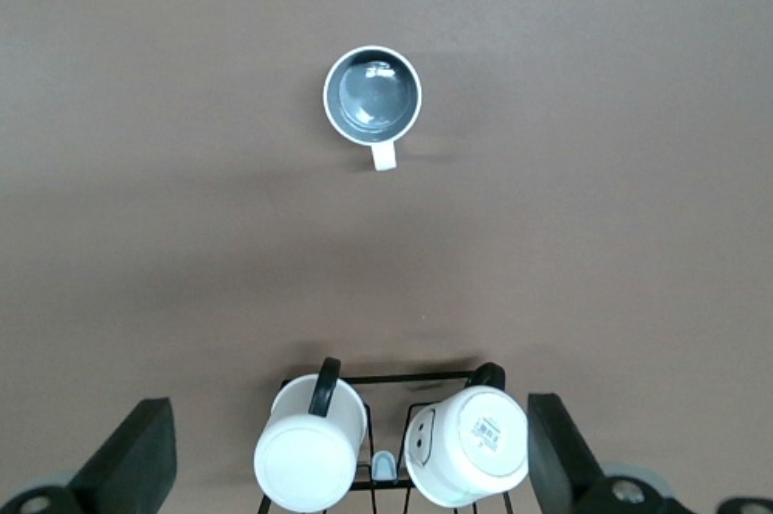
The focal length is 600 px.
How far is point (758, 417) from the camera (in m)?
0.646
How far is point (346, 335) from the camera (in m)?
0.640
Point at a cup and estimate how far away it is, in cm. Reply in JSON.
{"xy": [313, 434], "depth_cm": 50.0}
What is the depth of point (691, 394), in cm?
64.3
